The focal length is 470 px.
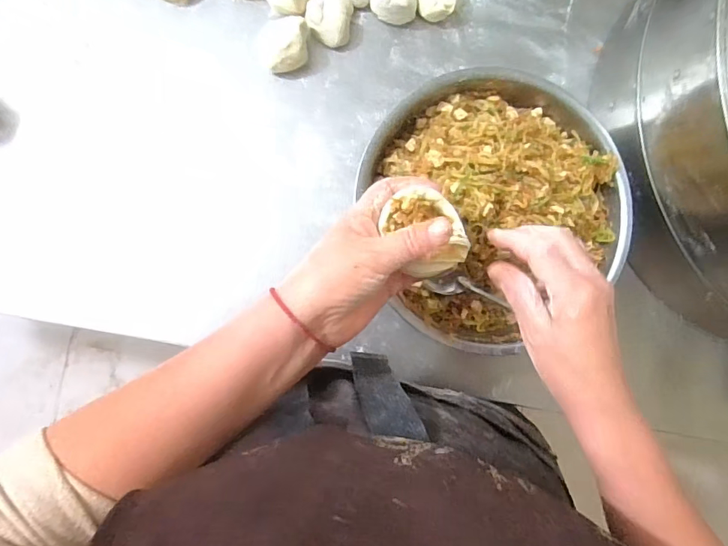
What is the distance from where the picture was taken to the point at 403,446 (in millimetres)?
224

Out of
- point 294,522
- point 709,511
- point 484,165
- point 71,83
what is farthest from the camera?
point 709,511

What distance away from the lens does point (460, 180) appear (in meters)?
0.398

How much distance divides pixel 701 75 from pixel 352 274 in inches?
12.51

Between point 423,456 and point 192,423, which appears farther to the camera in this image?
point 192,423

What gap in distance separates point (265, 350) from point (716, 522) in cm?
169.7

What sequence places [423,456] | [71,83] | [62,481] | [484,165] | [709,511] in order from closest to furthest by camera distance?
[423,456] → [62,481] → [484,165] → [71,83] → [709,511]

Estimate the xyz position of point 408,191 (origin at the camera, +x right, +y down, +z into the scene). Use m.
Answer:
(0.032, -0.056, 0.326)

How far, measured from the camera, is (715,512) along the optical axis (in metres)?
1.294

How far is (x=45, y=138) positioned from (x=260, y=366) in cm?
37.0

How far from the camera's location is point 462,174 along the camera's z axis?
0.400m

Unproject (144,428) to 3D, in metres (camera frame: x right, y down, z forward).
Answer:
(-0.125, 0.090, 0.282)

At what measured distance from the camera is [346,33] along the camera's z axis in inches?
19.69

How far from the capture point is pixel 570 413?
0.953 ft

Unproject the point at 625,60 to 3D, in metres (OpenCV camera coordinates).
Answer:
(0.267, -0.216, 0.455)

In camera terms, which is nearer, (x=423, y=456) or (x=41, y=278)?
(x=423, y=456)

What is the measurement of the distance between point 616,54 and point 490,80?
0.527 ft

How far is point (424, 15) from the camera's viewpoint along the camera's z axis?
0.504 meters

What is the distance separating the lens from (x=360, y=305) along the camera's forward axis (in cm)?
31.2

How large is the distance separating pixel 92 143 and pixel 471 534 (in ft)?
1.656

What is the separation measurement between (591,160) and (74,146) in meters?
0.508

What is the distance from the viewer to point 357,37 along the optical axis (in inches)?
19.96
